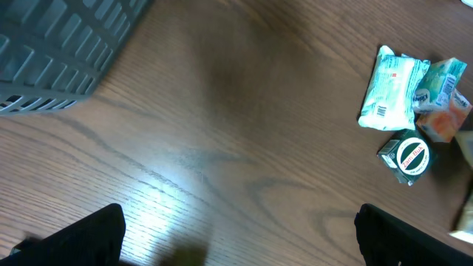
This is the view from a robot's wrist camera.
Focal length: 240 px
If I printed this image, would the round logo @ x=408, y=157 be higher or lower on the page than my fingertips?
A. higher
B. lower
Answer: A. higher
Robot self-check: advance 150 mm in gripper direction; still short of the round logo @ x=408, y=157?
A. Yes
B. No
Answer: A. Yes
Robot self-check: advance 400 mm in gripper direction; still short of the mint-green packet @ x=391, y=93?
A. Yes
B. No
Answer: B. No
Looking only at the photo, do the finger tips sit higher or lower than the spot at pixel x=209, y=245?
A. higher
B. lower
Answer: A. higher
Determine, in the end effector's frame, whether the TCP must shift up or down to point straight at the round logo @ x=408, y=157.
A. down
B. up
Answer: A. down
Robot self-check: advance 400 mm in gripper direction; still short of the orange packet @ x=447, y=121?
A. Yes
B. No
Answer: B. No
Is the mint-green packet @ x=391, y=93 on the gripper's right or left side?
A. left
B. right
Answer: B. right
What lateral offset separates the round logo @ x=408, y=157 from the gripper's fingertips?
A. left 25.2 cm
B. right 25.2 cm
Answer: B. right 25.2 cm
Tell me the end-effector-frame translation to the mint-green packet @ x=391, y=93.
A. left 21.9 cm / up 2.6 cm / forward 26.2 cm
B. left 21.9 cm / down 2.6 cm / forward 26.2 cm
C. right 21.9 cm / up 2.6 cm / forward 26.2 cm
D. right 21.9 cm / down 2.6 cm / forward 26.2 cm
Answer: D. right 21.9 cm / down 2.6 cm / forward 26.2 cm
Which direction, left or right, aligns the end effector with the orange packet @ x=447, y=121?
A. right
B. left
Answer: A. right
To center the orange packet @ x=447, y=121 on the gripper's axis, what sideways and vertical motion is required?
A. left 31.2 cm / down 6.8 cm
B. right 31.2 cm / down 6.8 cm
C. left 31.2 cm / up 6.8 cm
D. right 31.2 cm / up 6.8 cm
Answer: B. right 31.2 cm / down 6.8 cm
